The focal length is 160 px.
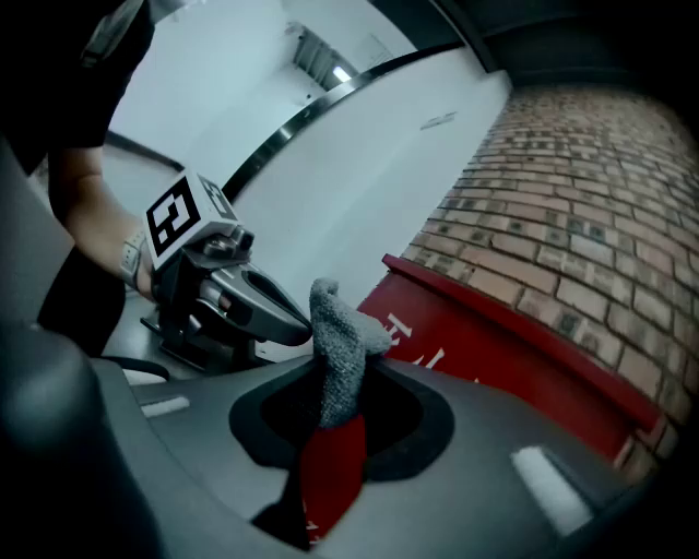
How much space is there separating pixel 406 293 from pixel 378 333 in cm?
12.4

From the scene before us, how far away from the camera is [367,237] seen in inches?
21.64

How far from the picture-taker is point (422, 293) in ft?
0.63

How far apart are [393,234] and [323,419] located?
1.793 feet

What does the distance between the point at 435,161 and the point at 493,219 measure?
0.36 metres

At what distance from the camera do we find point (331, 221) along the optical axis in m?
0.57

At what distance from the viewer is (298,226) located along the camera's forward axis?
0.54m

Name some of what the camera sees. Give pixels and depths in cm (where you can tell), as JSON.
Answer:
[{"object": "box", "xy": [492, 361]}, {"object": "cloth", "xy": [341, 351], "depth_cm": 8.9}]

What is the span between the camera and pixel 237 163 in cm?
39.3

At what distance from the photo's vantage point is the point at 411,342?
0.17 metres

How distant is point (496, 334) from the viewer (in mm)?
113

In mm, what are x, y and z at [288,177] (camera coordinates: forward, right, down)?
(478, -187, -316)

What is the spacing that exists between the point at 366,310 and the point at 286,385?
0.607 ft

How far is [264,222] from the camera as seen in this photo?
0.50 metres

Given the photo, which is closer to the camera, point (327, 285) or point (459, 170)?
point (327, 285)

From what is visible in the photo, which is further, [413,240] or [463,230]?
[413,240]

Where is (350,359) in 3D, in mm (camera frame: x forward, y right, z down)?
(85, 2, 47)

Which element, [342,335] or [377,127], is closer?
[342,335]
